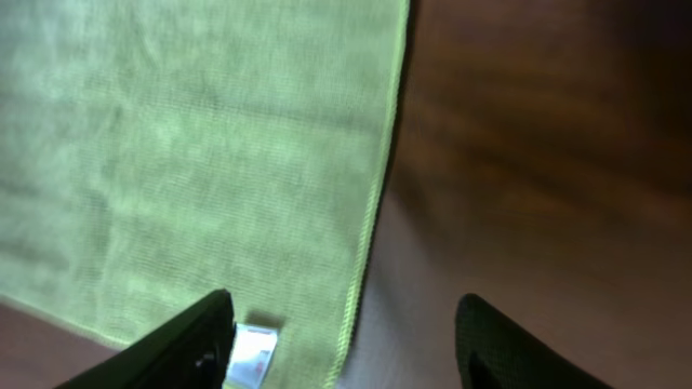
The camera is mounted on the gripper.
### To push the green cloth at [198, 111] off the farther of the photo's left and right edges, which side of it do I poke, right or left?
Left.

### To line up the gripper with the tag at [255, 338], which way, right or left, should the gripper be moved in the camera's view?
Left.

